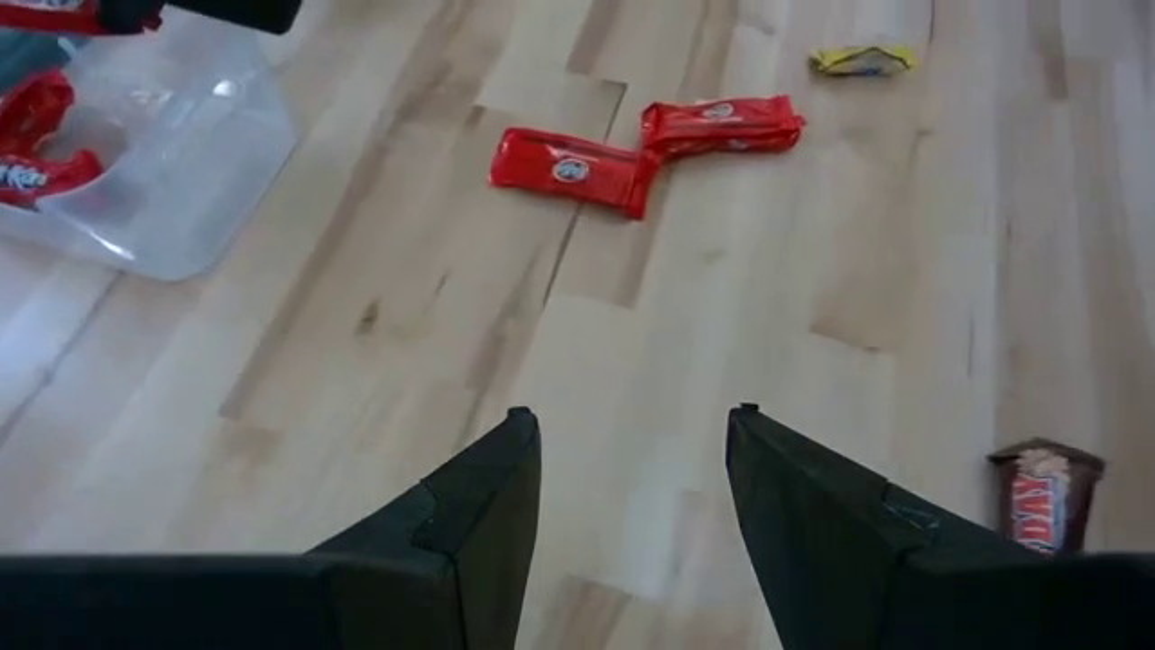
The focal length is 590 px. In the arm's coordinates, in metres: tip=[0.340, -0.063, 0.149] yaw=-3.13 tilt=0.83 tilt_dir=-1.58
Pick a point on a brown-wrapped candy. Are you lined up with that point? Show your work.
Brown-wrapped candy: at (1049, 472)
Spot straight below the gripper: (599, 547)
Offset right in the picture ≈ 0.180 m
Offset up in the picture ≈ 0.023 m
Picture right, in the arm's axes = (cos(yaw), sin(yaw)) = (cos(-3.13), sin(-3.13)) = (-1.000, -0.012)
Picture up, in the arm's axes = (-sin(yaw), cos(yaw)) = (0.012, -1.000)
Move = offset right × picture right + offset up × picture up = 0.180 × (-1.000, -0.012) + 0.023 × (0.012, -1.000) = (-0.180, -0.025) m
Goal = tip + move = (0.340, -0.063) + (-0.180, -0.025) = (0.160, -0.088) m
Length of the move = √((-0.180)² + (-0.025)²) = 0.182 m
Lined up (within 0.02 m)? 0.182 ≥ 0.02, so no
